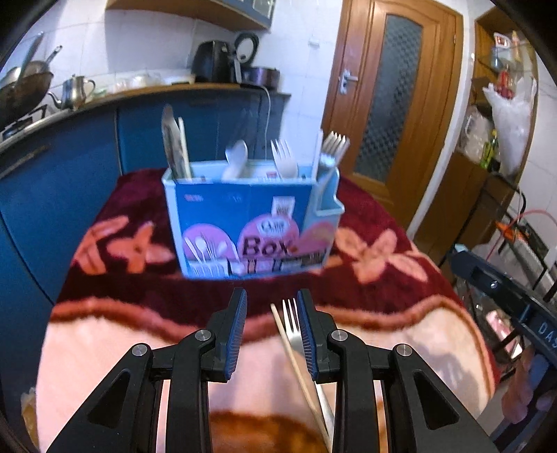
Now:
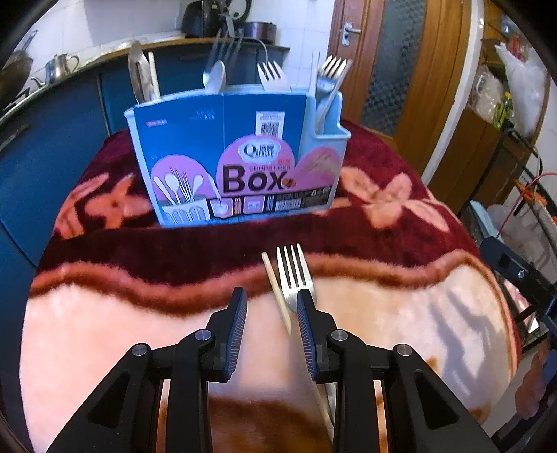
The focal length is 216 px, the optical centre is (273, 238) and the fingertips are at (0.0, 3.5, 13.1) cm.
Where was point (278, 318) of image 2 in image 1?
[284, 354]
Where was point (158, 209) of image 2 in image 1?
[185, 263]
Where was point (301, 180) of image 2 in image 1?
[303, 247]
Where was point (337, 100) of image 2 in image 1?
[335, 176]
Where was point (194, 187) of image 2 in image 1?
[219, 250]
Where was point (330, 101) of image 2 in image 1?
[329, 177]
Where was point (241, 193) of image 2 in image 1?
[255, 257]
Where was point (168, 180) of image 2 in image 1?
[198, 242]
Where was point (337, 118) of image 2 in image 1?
[334, 191]
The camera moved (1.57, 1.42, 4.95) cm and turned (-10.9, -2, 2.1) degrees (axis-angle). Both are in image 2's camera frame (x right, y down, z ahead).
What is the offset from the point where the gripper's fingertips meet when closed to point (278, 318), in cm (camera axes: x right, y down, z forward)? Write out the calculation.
In image 1: (284, 354)
Lens distortion: large, but it has little effect on this depth
Corrected for the turn = (284, 354) rotated by (10.9, 2, -2.1) degrees = (294, 305)
Shift in x = 294 - 278 = 16 px
Pixels from centre = 294 - 273 = 21 px
Depth = (focal length * move right - pixels from centre * move ahead) / shift = (216 * 1.57 - 21 * 4.95) / 16 = (339.12 - 103.95) / 16 = 235.17 / 16 = 14.7 cm
Right of the camera ≈ 0.4 cm
Down from the camera ≈ 5.7 cm
Offset = (right, down, depth) - fingertips = (0.4, 5.7, 14.7) - (0.0, 3.5, 13.1) = (0.4, 2.2, 1.6) cm
Between the fingers? no
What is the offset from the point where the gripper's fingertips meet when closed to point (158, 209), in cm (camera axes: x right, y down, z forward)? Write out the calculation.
In image 1: (185, 263)
Lens distortion: too large to triangulate
Depth ≈ 17.2 cm
Right of the camera ≈ -10.3 cm
Down from the camera ≈ -2.6 cm
Offset = (right, down, depth) - fingertips = (-10.3, -2.6, 17.2) - (0.0, 3.5, 13.1) = (-10.3, -6.1, 4.1) cm
Between the fingers? no
